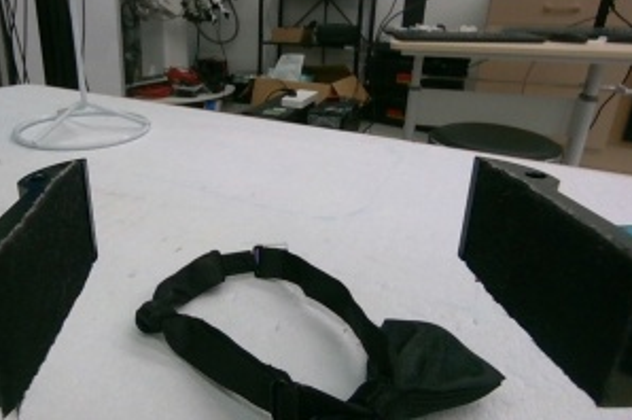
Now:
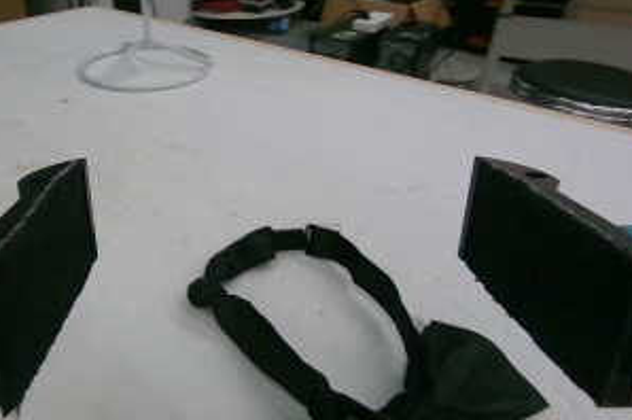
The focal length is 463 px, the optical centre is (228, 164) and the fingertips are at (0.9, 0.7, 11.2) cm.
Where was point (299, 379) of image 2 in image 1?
[260, 382]
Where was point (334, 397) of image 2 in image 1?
[297, 389]
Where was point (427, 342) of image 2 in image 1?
[385, 333]
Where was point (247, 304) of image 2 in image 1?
[199, 321]
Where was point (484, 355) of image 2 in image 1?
[439, 340]
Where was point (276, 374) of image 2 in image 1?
[235, 384]
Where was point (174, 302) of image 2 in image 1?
[122, 332]
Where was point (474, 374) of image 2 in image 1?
[430, 357]
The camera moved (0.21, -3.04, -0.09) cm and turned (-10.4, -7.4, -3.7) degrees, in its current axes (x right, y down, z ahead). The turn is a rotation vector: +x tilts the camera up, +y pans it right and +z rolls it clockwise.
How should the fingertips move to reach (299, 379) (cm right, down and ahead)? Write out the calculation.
Same point in image 1: (260, 382)
Lens distortion: small
Corrected for the turn = (260, 382) rotated by (10.4, 7.4, 3.7) degrees = (306, 292)
Parallax in y = 292 − 379 = -87 px
Pixels from centre = 292 − 164 = 128 px
Depth = (focal length × move down − pixels from centre × move ahead) ÷ parallax = (463 × (-3.04) − 128 × (-0.09)) ÷ (-87) = (-1407.52 − (-11.52)) ÷ (-87) = -1396 ÷ (-87) = 16.0 cm
Right of the camera = (x − centre x) × depth ÷ focal length = (299 − 228) × 16.0 ÷ 463 = 2.5 cm
Down from the camera = (y − centre y) × depth ÷ focal length = (379 − 164) × 16.0 ÷ 463 = 7.4 cm
From the fingertips = (right, down, depth) − fingertips = (2.5, 7.4, 16.0) − (0.9, 0.7, 11.2) = (1.6, 6.7, 4.8) cm
Would closing now pinch that exact spot? no
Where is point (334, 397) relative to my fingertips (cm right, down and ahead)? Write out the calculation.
Same point in image 1: (297, 389)
Lens distortion: small
Corrected for the turn = (297, 389) rotated by (10.4, 7.4, 3.7) degrees = (341, 302)
Parallax in y = 302 − 397 = -95 px
Pixels from centre = 302 − 164 = 138 px
Depth = (focal length × move down − pixels from centre × move ahead) ÷ parallax = (463 × (-3.04) − 138 × (-0.09)) ÷ (-95) = (-1407.52 − (-12.42)) ÷ (-95) = -1395.1 ÷ (-95) = 14.7 cm
Right of the camera = (x − centre x) × depth ÷ focal length = (334 − 228) × 14.7 ÷ 463 = 3.4 cm
Down from the camera = (y − centre y) × depth ÷ focal length = (397 − 164) × 14.7 ÷ 463 = 7.4 cm
From the fingertips = (right, down, depth) − fingertips = (3.4, 7.4, 14.7) − (0.9, 0.7, 11.2) = (2.5, 6.7, 3.5) cm
Would closing now pinch that exact spot? no
